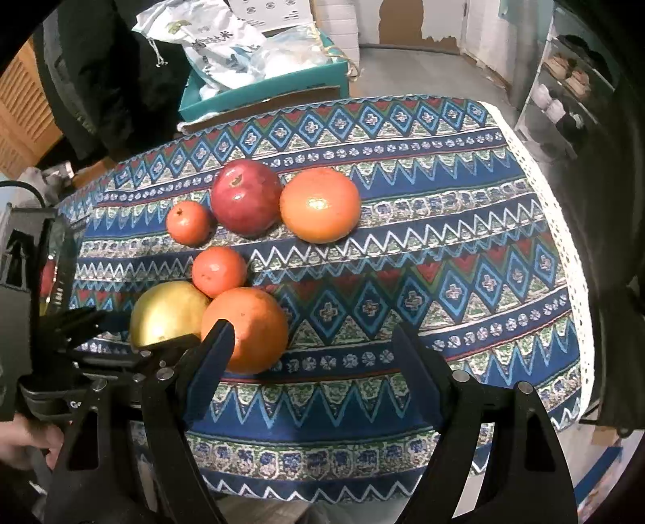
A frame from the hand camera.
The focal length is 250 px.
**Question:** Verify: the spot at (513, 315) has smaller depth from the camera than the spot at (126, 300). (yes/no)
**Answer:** Yes.

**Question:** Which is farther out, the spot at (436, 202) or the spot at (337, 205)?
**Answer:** The spot at (436, 202).

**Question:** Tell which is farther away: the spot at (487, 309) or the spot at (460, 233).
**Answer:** The spot at (460, 233).

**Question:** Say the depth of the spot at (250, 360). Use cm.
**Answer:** 14.9cm.

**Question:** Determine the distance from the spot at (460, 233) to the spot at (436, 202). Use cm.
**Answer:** 3.9cm.

